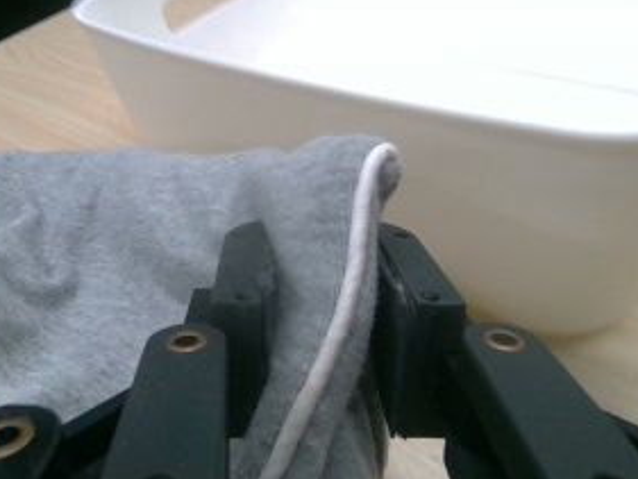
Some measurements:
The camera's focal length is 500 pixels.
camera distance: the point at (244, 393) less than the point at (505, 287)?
yes
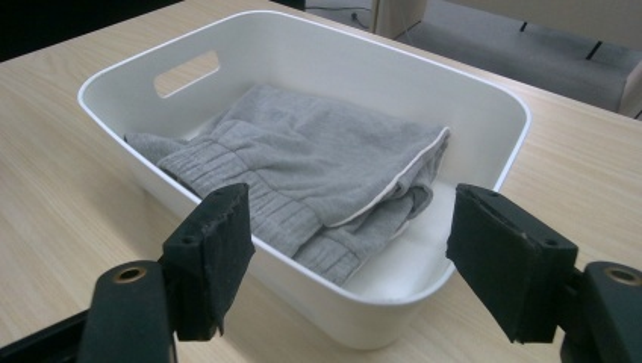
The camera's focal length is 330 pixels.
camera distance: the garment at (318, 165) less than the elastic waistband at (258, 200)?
no
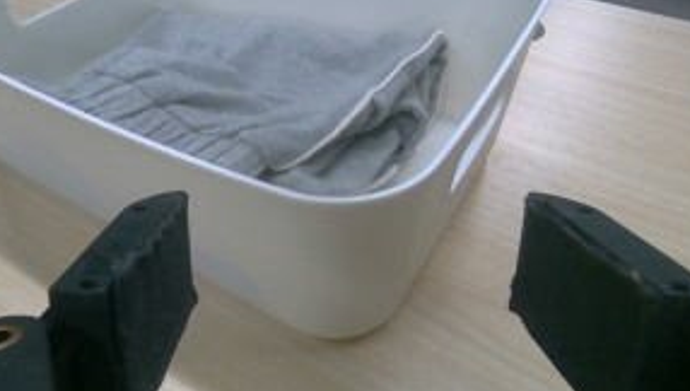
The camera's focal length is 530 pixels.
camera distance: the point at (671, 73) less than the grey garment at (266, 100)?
no
